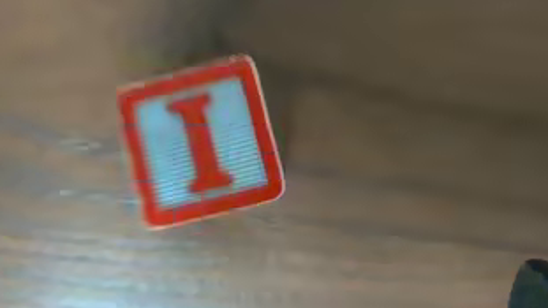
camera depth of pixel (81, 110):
147 mm
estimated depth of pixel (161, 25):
146 mm
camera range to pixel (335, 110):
147 mm
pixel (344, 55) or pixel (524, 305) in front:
pixel (524, 305)
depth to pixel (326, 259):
149 mm
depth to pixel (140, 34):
146 mm
